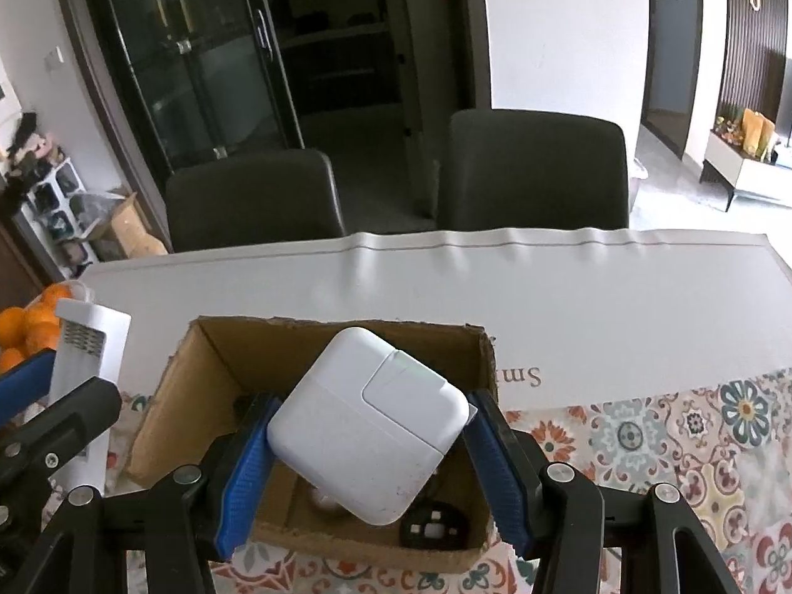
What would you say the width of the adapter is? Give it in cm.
4.2
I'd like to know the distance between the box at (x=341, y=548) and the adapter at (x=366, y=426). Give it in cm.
12.2
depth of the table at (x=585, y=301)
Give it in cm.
43.3
